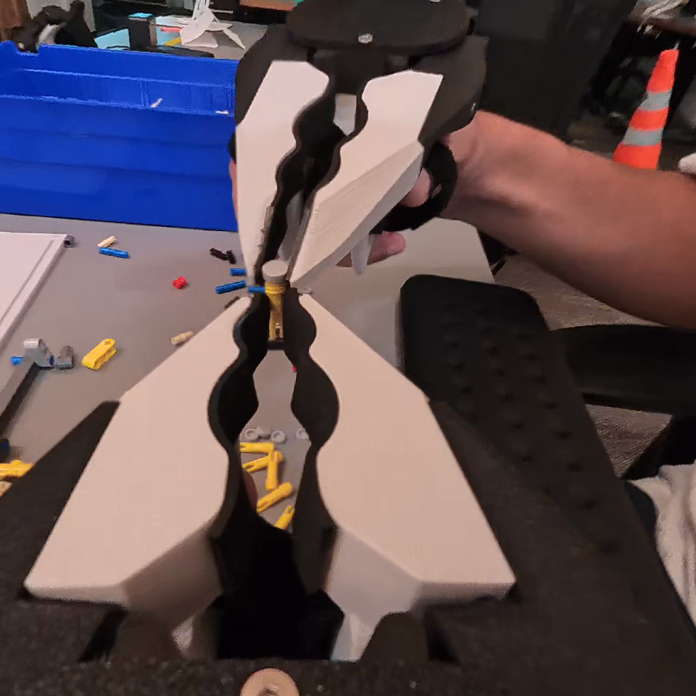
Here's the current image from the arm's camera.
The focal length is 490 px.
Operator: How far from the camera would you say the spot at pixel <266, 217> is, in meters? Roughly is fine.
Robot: Estimated at 0.14 m.
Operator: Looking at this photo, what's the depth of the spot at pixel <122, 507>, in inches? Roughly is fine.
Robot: Somewhere near 3 in.
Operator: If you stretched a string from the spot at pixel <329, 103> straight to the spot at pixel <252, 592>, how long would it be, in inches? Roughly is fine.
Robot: About 7 in, straight-line.
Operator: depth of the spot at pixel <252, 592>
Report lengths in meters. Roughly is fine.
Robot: I'd say 0.16 m.
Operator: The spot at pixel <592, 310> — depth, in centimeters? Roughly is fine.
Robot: Close to 186 cm.
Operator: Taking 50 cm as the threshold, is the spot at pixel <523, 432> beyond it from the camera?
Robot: No.
